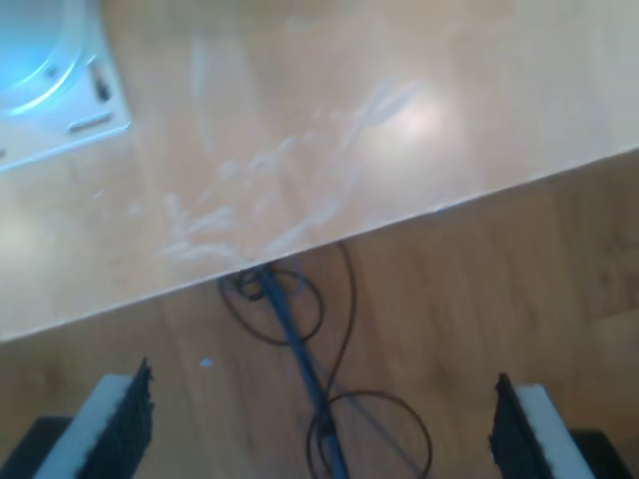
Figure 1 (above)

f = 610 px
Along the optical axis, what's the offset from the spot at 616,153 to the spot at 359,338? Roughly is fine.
Around 0.85 metres deeper.
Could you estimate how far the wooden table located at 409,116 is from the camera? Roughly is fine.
0.42 metres, roughly.
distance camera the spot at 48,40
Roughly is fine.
It's roughly 0.39 metres from the lens.
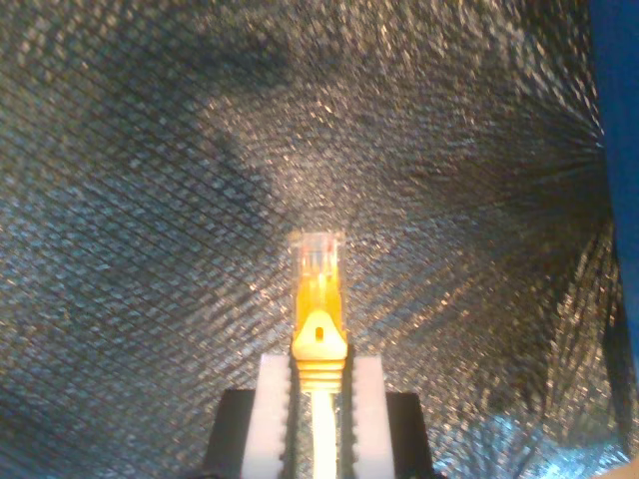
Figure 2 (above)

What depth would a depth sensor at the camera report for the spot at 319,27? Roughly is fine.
Depth: 0.42 metres.
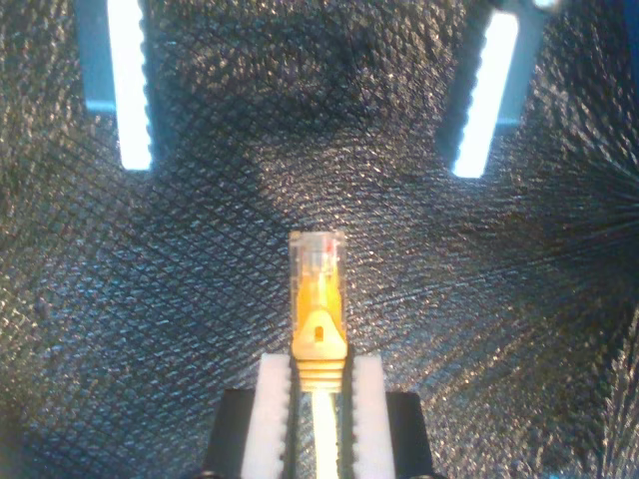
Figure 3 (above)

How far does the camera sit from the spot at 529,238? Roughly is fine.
It's about 0.45 metres away.
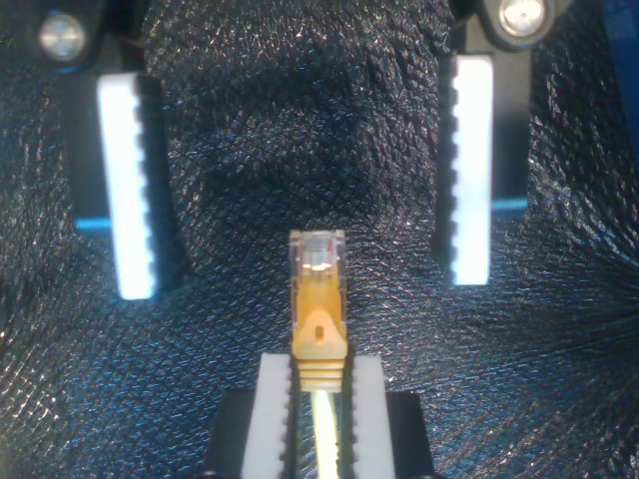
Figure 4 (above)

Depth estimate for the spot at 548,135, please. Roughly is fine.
About 0.47 metres from the camera.
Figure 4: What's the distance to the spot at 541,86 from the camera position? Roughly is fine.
0.47 metres from the camera.
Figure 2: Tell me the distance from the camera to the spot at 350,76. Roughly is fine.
It's roughly 0.43 metres from the lens.
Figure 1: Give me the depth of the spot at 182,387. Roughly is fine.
The depth is 1.28 metres.
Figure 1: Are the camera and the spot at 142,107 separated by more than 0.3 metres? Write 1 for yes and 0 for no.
1
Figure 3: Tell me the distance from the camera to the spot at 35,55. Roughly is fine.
Looks like 0.42 metres.
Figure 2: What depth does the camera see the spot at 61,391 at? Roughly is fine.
The depth is 0.41 metres.
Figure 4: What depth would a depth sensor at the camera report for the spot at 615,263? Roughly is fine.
Looks like 0.46 metres.
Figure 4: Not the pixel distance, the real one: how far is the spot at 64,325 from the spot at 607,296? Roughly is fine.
That's roughly 0.40 metres.
